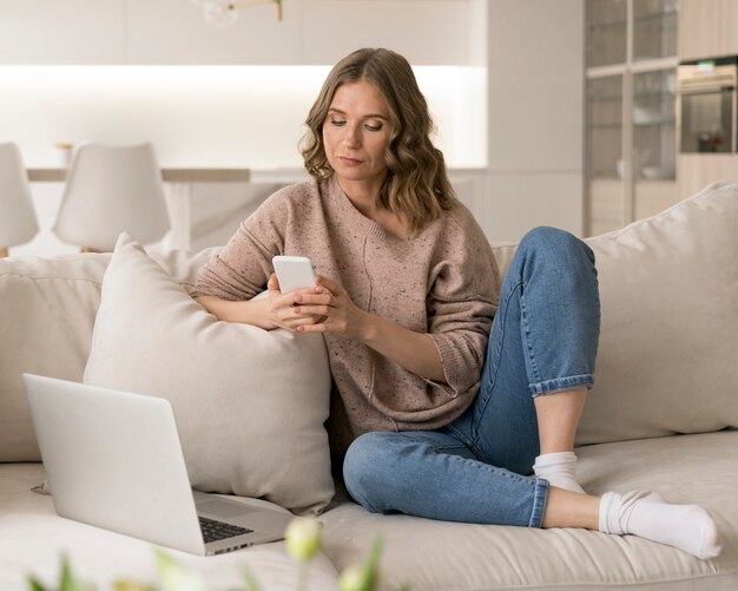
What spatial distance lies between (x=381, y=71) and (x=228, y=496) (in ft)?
2.68

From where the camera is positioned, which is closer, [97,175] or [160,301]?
[160,301]

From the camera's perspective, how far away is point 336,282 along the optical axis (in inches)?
73.0

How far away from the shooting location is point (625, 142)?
6.11m

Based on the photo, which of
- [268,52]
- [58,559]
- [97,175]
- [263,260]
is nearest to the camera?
[58,559]

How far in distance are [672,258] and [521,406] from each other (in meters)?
0.50

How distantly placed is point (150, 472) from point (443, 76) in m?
5.98

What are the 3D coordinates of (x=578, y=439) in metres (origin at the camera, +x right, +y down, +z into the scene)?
(0.39, 0.27, 2.11)

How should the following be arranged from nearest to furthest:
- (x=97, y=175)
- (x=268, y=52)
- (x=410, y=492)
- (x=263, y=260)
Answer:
(x=410, y=492) < (x=263, y=260) < (x=97, y=175) < (x=268, y=52)

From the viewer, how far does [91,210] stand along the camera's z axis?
197 inches

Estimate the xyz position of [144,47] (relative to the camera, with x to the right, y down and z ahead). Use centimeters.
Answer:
(-130, -143, 659)

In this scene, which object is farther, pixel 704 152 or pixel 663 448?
pixel 704 152

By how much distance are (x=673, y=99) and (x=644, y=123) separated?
0.29 m

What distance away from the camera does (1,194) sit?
4.92m

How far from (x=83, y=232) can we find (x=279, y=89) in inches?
95.8

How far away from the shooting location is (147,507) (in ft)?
4.78

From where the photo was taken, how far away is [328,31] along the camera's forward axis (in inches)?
265

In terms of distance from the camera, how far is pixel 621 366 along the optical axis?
2121 mm

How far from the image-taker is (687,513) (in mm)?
1600

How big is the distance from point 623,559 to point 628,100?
4.78 metres

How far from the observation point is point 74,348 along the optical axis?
6.42 ft

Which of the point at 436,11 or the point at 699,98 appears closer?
the point at 699,98

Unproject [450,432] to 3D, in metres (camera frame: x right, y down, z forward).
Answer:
(0.14, 0.24, 2.00)
